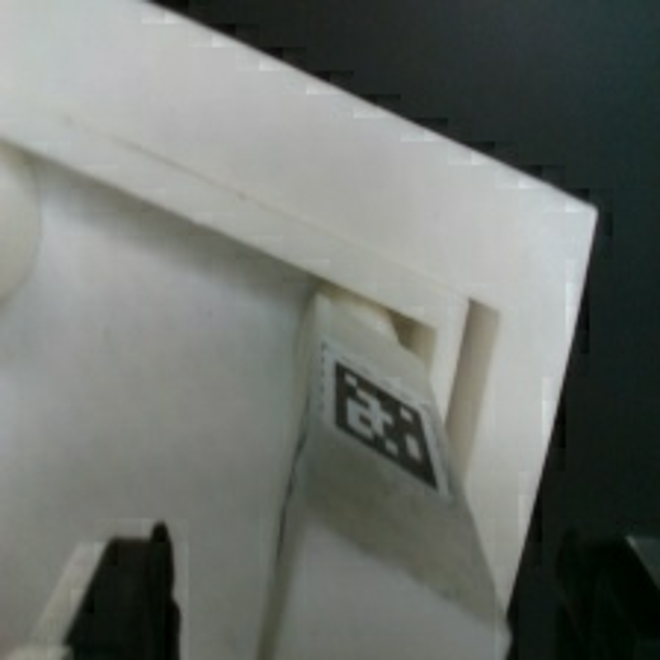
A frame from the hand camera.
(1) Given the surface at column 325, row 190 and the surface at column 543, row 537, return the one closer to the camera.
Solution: the surface at column 325, row 190
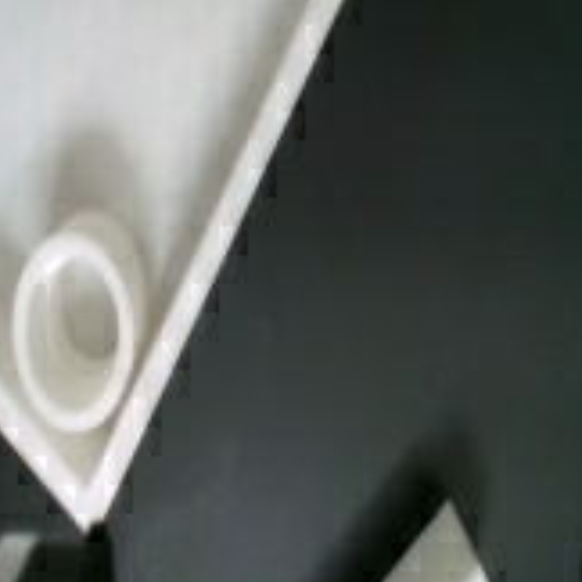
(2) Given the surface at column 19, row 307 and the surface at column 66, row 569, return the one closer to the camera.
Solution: the surface at column 66, row 569
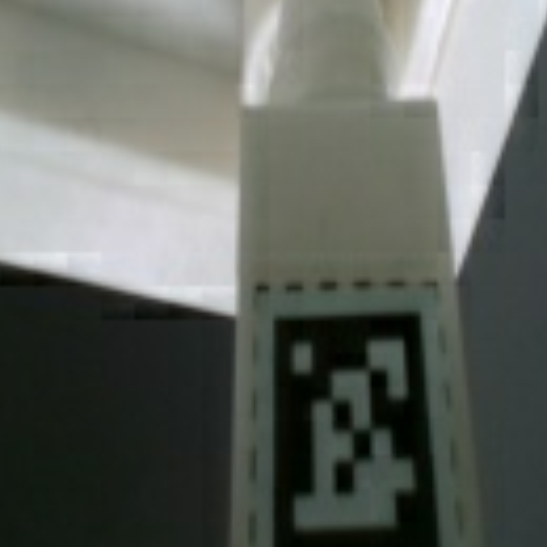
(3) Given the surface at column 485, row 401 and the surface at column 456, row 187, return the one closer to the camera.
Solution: the surface at column 456, row 187
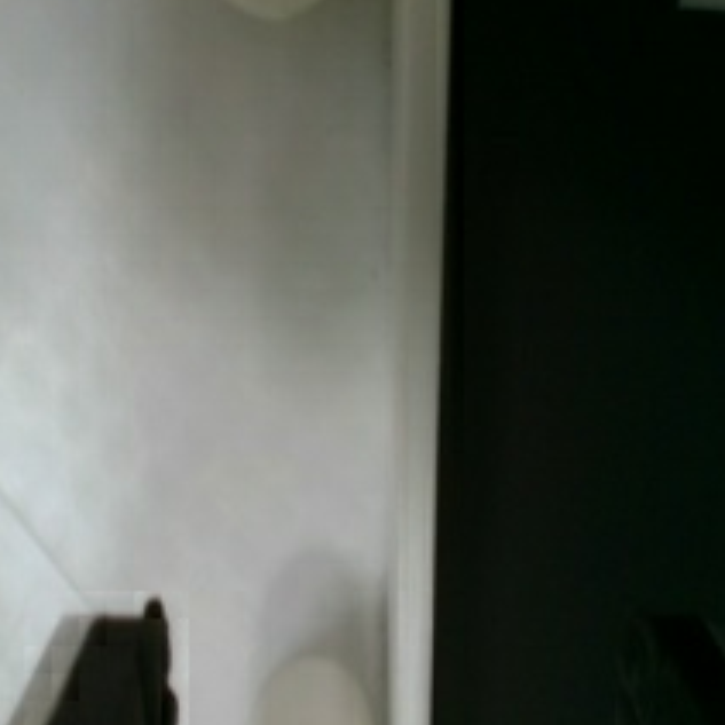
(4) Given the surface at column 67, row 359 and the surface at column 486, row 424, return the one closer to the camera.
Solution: the surface at column 67, row 359
